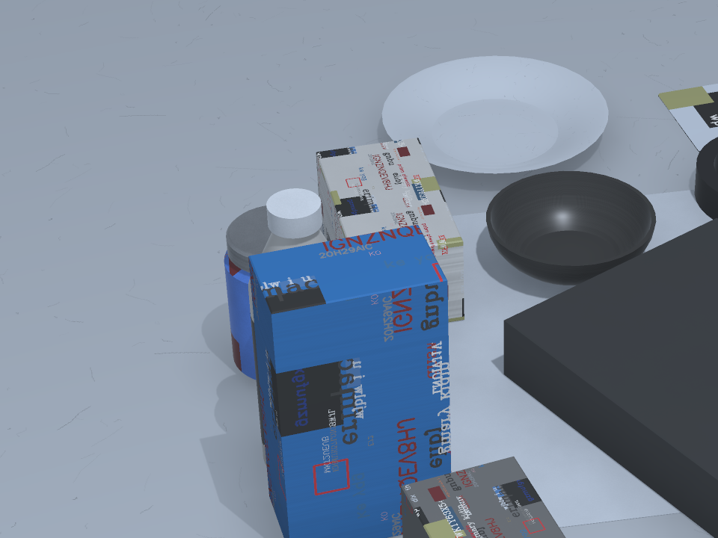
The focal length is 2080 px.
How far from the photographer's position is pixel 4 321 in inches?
53.49

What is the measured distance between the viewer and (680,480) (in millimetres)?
1170

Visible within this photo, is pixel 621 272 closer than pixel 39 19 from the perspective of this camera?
Yes

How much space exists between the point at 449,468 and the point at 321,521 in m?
0.077

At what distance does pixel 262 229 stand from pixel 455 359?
0.499 feet

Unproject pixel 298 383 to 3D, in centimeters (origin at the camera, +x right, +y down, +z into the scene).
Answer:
(-3.2, 6.0, 109.5)

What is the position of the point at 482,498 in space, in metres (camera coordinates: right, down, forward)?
(0.064, 0.120, 1.088)

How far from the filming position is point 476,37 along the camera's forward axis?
164.0cm

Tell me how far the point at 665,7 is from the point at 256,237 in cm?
55.3

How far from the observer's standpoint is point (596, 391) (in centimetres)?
120.9

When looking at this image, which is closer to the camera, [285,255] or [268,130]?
[285,255]

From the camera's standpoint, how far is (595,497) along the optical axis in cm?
119.6

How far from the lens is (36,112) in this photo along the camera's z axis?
1574mm

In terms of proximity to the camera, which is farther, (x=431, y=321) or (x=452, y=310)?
(x=452, y=310)

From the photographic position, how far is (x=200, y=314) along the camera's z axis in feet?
4.451

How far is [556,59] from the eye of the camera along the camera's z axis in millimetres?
1607

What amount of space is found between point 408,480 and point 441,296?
124 mm
